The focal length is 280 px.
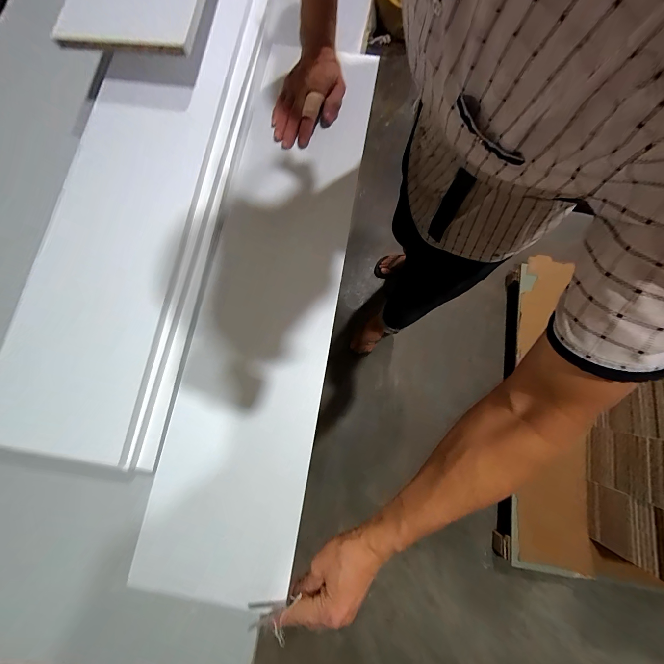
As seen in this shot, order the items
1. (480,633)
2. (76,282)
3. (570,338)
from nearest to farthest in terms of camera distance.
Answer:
(570,338), (76,282), (480,633)

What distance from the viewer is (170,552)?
1.188ft

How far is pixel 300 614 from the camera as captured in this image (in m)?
0.322

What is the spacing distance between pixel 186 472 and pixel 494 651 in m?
1.540

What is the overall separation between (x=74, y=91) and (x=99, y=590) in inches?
43.71

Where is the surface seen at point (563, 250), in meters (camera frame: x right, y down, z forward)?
(1.048, -0.370, 1.284)

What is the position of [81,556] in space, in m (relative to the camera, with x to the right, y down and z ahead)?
(-0.346, 0.309, 0.391)

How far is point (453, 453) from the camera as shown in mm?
307

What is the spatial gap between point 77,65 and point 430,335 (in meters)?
1.515

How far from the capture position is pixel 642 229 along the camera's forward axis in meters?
0.163

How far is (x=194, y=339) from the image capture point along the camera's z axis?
0.405 m

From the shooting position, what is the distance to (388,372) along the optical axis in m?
1.373

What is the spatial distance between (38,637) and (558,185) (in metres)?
0.730

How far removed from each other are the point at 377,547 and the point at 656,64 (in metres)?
0.418

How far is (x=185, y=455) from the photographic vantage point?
0.373 meters

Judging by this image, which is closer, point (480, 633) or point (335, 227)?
point (335, 227)

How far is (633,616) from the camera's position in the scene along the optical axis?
1156 millimetres

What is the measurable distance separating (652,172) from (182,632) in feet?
2.022

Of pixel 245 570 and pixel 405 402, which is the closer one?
pixel 245 570

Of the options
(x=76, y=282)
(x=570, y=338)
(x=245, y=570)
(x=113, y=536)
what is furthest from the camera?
(x=76, y=282)

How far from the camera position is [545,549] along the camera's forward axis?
107.8 centimetres

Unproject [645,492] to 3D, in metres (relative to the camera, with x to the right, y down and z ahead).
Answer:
(1.013, 0.520, 0.916)

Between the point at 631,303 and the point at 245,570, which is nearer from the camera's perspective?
the point at 631,303
